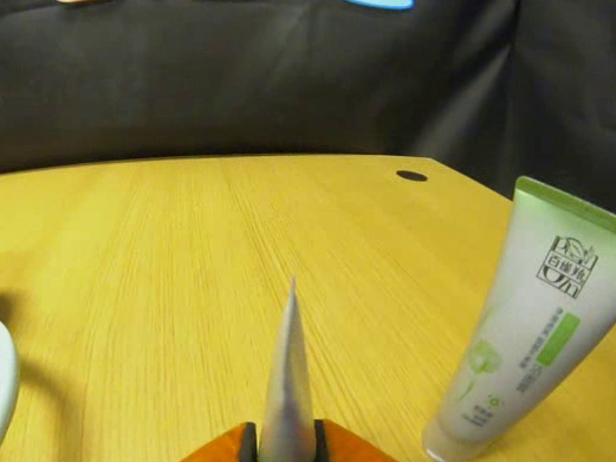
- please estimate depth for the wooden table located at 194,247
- 34.2cm
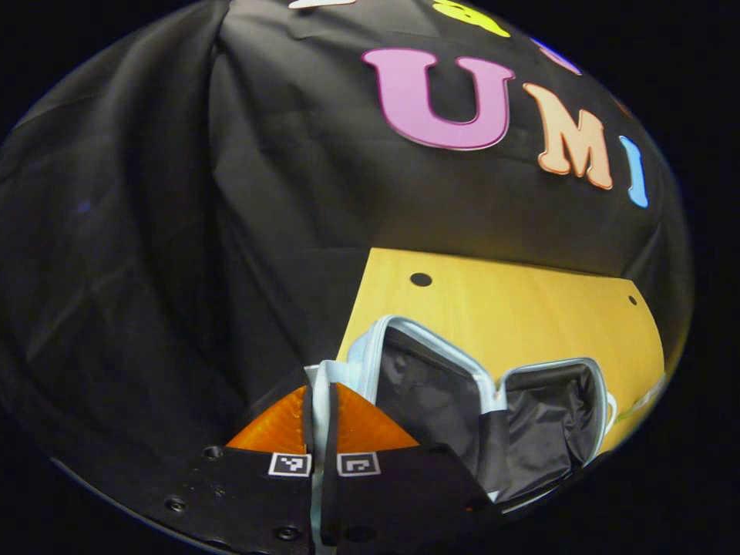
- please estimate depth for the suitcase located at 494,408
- 25.0cm
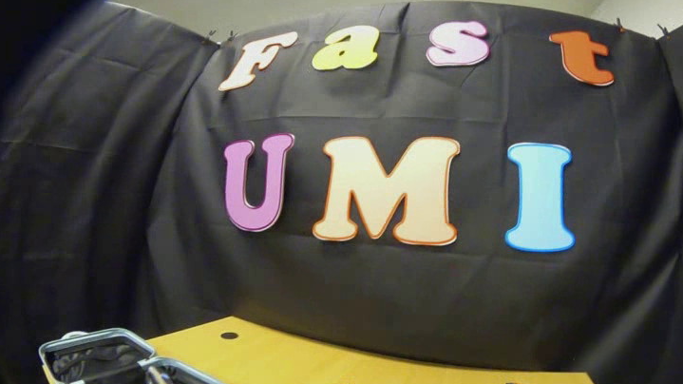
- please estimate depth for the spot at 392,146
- 73.5cm
